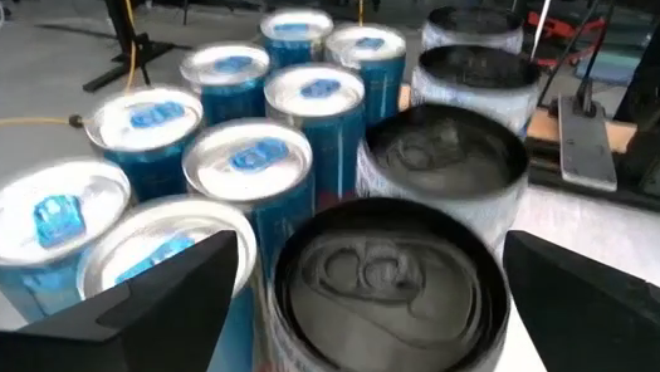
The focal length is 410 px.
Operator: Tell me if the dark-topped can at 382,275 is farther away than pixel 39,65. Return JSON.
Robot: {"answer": false}
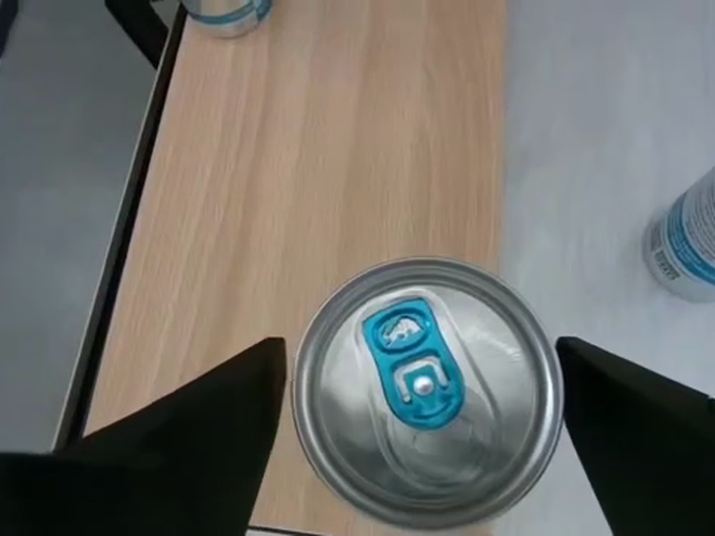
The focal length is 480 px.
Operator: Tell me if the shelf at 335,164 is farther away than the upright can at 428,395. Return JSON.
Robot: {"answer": true}
